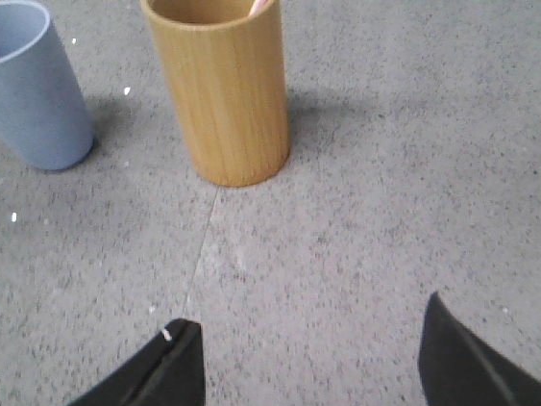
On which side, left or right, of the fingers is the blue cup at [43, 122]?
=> left
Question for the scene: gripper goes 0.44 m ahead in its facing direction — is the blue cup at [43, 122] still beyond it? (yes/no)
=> no
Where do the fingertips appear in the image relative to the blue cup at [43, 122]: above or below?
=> below
